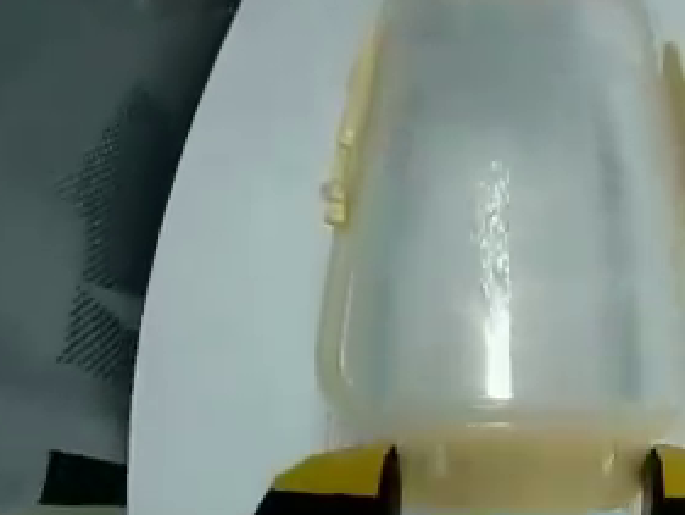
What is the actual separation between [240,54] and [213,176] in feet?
0.290

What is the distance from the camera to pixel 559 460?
0.109 metres

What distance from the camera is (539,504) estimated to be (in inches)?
4.30

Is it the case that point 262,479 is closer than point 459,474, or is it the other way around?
point 459,474

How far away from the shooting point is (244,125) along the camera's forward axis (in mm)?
275

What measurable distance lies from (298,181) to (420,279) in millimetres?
95

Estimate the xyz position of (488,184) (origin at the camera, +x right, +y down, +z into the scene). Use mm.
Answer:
(57, -29, 194)

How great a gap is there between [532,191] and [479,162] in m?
0.025

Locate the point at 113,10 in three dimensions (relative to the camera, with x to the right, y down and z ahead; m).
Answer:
(-0.162, -0.147, 0.286)

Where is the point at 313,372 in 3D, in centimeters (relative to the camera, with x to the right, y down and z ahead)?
(-1.4, 4.8, 21.4)

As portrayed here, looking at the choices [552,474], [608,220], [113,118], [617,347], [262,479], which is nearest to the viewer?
[552,474]

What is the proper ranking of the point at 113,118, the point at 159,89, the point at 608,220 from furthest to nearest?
the point at 159,89
the point at 113,118
the point at 608,220

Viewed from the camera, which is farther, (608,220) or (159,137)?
(159,137)

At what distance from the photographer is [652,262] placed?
16.8cm

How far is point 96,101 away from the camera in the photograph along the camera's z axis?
0.909 ft

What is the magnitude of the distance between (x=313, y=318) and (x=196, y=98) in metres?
0.188

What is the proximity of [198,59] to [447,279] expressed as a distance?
0.251 metres

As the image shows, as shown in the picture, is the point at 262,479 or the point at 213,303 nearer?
the point at 262,479

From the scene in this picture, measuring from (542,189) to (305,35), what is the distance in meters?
0.184

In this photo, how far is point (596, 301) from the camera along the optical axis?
16.6 centimetres

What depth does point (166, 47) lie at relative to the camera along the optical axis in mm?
321

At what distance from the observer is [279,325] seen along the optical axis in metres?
0.226

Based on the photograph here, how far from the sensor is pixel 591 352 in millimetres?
159
